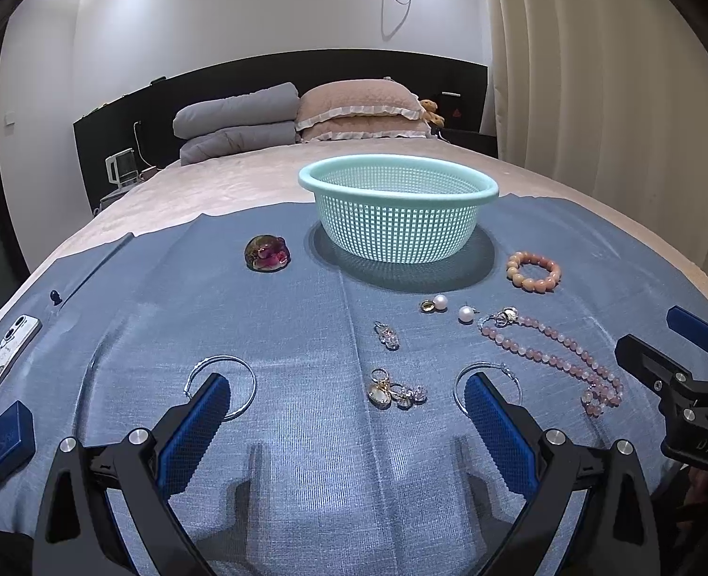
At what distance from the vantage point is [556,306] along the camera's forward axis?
21.3 centimetres

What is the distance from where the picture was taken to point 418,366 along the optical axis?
0.172 m

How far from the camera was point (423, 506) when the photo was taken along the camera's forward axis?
0.103 meters

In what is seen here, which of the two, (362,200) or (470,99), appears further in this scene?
(470,99)

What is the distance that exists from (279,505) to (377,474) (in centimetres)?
4.9

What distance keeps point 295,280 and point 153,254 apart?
22.1cm

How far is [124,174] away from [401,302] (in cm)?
184.3

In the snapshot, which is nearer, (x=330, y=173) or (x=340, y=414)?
(x=340, y=414)

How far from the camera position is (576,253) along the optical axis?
0.291 m

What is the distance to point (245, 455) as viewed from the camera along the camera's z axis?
0.123 metres

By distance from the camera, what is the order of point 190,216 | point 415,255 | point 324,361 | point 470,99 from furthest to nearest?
point 470,99
point 190,216
point 415,255
point 324,361

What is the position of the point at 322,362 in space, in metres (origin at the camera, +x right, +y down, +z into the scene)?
(-0.019, 0.046, 0.175)

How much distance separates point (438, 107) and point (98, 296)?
6.594ft

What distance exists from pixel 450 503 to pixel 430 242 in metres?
0.198

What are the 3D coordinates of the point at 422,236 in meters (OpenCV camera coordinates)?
(0.057, -0.043, 0.236)

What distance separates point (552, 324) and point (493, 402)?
158 millimetres

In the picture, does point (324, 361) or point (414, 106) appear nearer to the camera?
point (324, 361)

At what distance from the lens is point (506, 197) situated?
44.8 centimetres

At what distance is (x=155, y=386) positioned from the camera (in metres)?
0.150

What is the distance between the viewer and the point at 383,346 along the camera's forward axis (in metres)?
0.187

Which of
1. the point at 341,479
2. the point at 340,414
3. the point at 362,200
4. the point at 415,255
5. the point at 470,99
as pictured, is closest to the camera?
the point at 341,479

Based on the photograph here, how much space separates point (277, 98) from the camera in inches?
45.04

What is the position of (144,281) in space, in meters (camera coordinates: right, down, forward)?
(-0.225, -0.008, 0.254)
